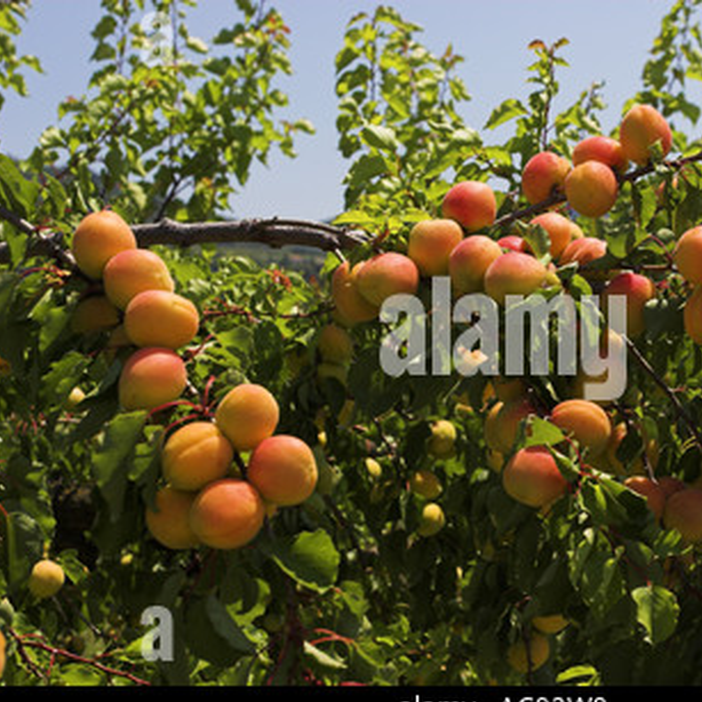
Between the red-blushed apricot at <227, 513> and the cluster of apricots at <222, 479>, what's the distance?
0.04 m

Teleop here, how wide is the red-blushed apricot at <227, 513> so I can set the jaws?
0.05 m

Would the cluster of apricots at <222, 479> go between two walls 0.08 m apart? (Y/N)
N

